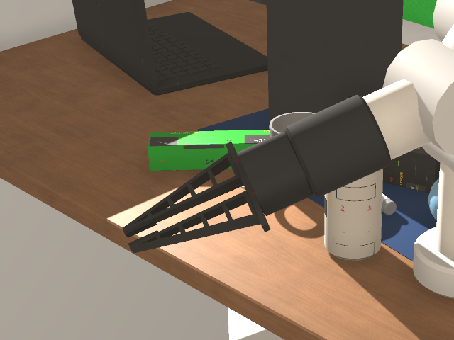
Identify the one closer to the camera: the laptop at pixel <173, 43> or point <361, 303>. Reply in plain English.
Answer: Point <361, 303> is closer.
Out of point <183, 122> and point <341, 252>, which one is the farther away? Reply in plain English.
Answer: Point <183, 122> lies farther out.
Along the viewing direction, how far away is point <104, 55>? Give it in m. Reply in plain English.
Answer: Point <104, 55> sits about 1.79 m away.
